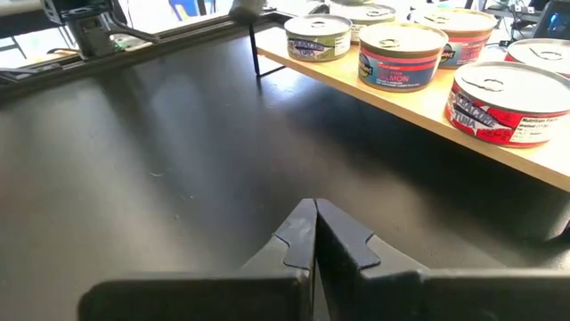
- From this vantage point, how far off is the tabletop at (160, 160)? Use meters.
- Around 0.297 m.
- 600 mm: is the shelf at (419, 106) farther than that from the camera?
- Nope.
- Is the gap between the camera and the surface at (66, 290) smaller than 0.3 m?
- Yep.
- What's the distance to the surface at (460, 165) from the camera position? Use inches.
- Around 10.7 in.
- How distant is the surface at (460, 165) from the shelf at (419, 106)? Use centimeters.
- Around 6.8 cm.
